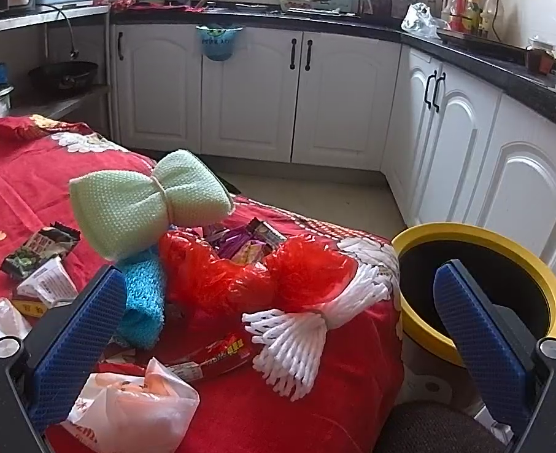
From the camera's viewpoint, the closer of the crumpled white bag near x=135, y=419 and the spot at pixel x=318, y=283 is the crumpled white bag near x=135, y=419.
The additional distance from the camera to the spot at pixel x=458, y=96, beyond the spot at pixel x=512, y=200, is 254 mm.
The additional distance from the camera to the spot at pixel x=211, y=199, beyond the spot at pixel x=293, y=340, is 76 mm.
